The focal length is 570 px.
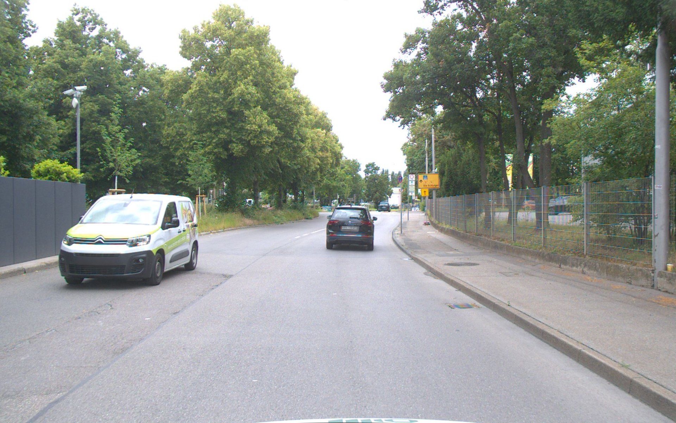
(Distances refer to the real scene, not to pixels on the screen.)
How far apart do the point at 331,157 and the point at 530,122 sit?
144 feet

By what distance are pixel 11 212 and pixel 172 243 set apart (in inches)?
156

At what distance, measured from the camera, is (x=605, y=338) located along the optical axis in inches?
245

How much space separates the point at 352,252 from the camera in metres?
19.6

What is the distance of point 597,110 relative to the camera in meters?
13.0

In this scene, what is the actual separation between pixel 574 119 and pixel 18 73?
26.4 metres

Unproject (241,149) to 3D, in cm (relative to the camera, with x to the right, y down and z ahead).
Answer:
(-696, -381, 3884)

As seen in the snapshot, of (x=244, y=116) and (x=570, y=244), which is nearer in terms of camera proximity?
(x=570, y=244)

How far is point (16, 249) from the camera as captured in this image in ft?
41.9

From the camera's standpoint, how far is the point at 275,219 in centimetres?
4778

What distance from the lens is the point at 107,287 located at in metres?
10.9

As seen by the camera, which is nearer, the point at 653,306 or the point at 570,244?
the point at 653,306

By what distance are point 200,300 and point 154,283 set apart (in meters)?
2.25

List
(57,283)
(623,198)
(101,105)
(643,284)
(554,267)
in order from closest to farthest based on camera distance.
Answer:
(643,284) < (57,283) < (623,198) < (554,267) < (101,105)

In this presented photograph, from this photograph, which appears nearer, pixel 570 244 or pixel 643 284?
pixel 643 284

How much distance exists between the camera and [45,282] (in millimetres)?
11090

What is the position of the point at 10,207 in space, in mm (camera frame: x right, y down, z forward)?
(-7389, -12, 12618)

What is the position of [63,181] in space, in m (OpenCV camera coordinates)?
(-7.70, -0.69, 15.61)

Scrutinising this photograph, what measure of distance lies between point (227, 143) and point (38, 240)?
90.4ft

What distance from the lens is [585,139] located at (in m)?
12.7

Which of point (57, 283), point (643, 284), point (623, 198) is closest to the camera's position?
point (643, 284)

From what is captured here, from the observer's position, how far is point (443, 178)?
1402 inches

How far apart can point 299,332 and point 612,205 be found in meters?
8.52
